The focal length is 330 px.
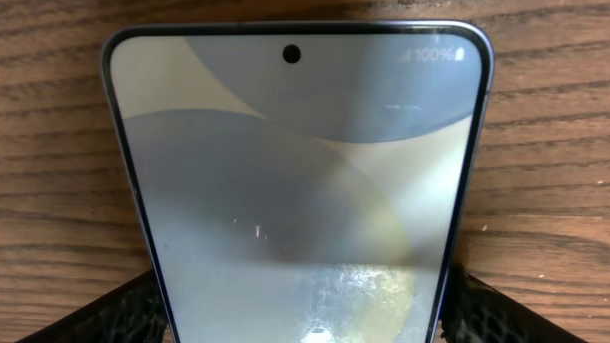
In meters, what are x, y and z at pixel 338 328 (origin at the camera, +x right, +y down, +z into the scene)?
(0.009, 0.044, 0.090)

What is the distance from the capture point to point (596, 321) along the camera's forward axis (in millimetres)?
99

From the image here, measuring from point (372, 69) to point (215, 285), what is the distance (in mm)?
65

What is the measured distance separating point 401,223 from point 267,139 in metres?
0.04

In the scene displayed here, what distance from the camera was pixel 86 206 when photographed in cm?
8.7

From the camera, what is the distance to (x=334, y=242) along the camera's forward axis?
7.7 cm

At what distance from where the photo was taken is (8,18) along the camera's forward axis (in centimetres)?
6.8

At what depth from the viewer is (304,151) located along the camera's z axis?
67 millimetres

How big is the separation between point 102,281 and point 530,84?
0.12m

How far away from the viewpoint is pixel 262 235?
7.7 cm

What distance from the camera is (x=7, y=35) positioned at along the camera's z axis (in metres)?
0.07

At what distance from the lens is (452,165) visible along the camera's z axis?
2.67 inches

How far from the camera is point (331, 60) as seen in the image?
0.06 meters

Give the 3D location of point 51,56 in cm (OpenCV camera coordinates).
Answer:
(-5.5, -2.5, 7.1)

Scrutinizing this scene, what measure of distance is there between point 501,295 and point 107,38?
0.346 ft

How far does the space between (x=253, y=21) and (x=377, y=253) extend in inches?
2.31

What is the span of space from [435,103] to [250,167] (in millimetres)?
40

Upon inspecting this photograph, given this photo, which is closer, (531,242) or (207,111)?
(207,111)

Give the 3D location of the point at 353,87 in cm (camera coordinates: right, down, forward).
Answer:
(0.9, -1.6, 6.2)

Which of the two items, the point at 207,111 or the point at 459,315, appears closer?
the point at 207,111

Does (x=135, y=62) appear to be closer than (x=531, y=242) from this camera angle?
Yes
